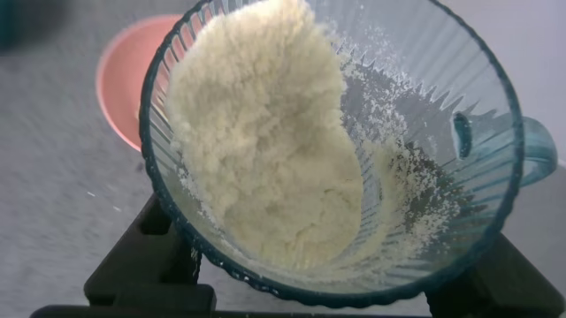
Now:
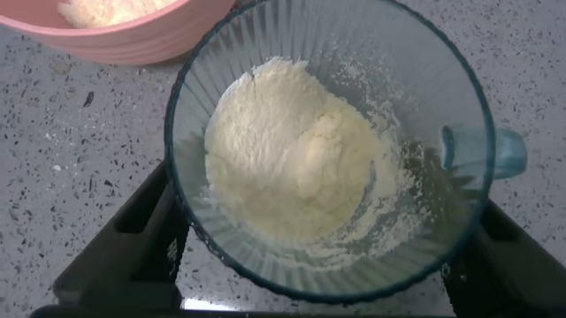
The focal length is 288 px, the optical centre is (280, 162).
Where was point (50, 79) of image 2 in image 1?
[117, 150]
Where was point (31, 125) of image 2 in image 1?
[102, 179]
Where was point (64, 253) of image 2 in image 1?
hidden
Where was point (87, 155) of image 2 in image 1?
[138, 202]
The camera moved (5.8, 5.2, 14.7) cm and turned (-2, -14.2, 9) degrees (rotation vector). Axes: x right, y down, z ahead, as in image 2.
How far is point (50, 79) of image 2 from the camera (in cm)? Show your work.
Same point in image 1: (117, 150)
Lens distortion: small
With the camera's turn undone = (117, 150) rotated by (2, 14.2, -9) degrees = (200, 159)
Shift in x = 200 - 50 = 150 px
Pixels from centre = 200 - 280 = -80 px
Depth = (focal length · move right - pixels from centre · move ahead) / shift = (288 · 5.8 - (-80) · 14.7) / 150 = (1670.4 - (-1176)) / 150 = 2846.4 / 150 = 19.0 cm
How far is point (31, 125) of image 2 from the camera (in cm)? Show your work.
Same point in image 1: (102, 179)
Lens distortion: small
With the camera's turn undone = (102, 179) rotated by (2, 14.2, -9) degrees = (193, 187)
Shift in x = 193 - 31 = 162 px
Pixels from centre = 193 - 280 = -87 px
Depth = (focal length · move right - pixels from centre · move ahead) / shift = (288 · 5.8 - (-87) · 14.7) / 162 = (1670.4 - (-1278.9)) / 162 = 2949.3 / 162 = 18.2 cm
